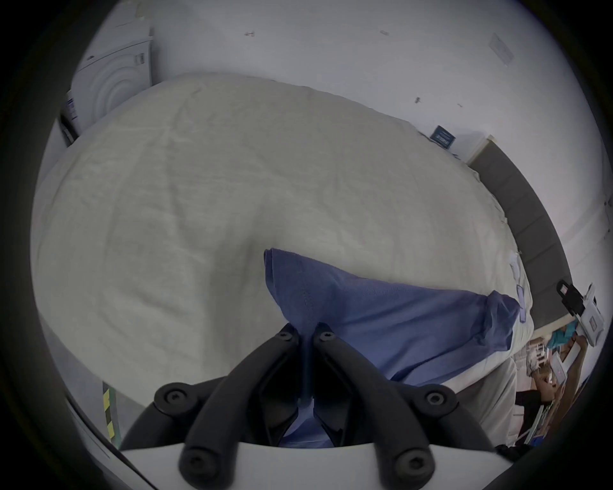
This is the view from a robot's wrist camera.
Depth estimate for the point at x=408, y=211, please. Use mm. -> I'd say 333 mm.
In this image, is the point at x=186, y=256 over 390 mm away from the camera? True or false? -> false
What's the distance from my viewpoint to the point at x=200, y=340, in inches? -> I'd say 5.9 in.
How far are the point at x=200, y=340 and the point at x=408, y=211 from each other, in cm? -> Estimated: 40.4 cm.
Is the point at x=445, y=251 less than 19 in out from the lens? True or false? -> true
